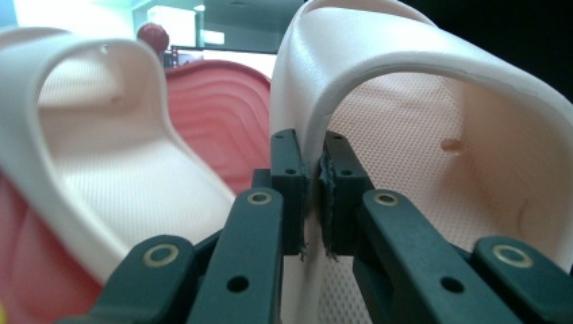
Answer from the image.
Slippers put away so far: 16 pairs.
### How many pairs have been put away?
16 pairs

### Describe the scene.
A dark two-fingered gripper is closed on the edge of a pale pink slipper with a textured footbed. A similar slipper is on the left, with a red, ridged surface behind it. The background is bright at the upper left and dark at the upper right.

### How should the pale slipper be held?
Grip it firmly by the edge of its strap and lift slowly so it doesn't twist free.

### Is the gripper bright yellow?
No, the gripper is dark grey.

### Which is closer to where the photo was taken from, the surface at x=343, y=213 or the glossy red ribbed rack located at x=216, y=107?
surface at x=343, y=213

